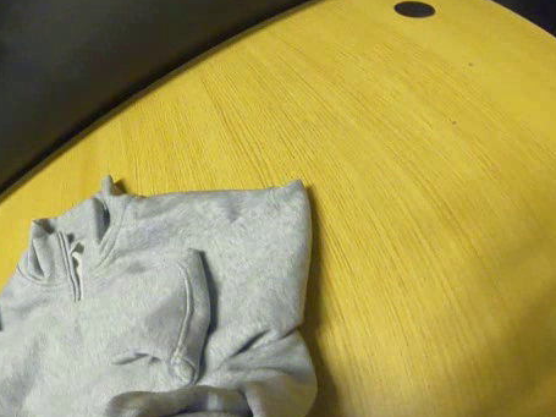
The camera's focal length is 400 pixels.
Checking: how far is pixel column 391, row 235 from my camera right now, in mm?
302 millimeters
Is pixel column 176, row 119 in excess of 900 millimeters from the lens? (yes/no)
no
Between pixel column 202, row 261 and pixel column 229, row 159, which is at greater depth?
pixel column 229, row 159
